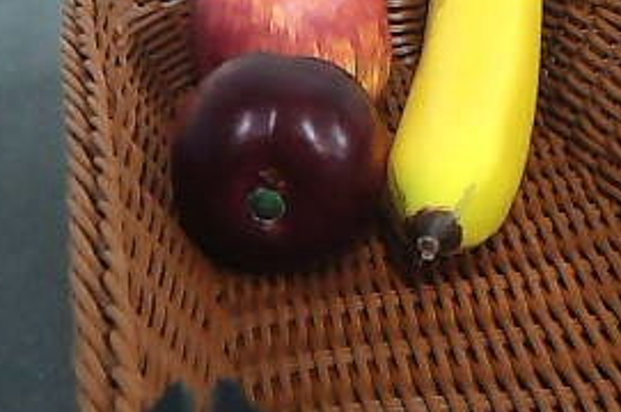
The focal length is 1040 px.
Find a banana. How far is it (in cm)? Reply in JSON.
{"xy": [464, 138], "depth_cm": 29.9}
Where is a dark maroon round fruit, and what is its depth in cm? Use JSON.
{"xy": [280, 149], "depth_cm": 29.1}
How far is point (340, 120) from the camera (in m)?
0.294
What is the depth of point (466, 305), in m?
0.302
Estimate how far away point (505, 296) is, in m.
0.304
